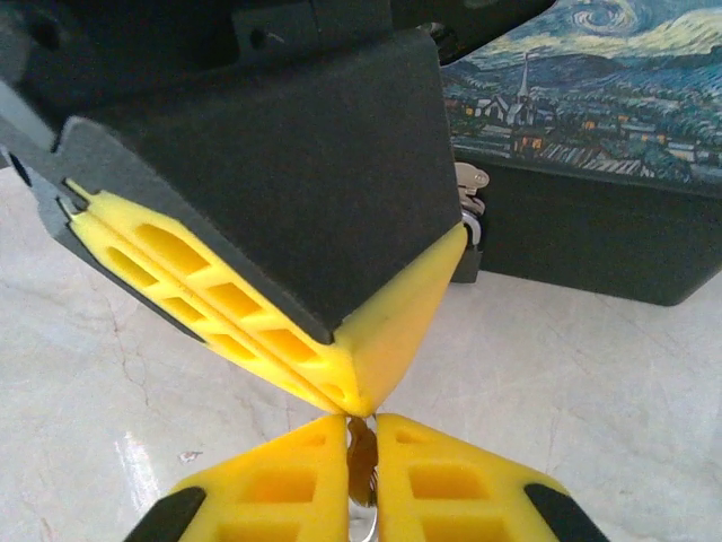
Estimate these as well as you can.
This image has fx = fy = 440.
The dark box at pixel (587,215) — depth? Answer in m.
Approximately 0.182 m.

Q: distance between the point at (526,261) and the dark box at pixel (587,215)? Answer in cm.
I get 4.7 cm.

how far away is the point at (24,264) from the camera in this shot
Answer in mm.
The camera is 286 mm from the point at (24,264).

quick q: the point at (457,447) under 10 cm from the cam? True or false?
True

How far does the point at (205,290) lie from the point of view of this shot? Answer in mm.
I'd say 65 mm.

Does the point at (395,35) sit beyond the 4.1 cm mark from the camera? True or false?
True

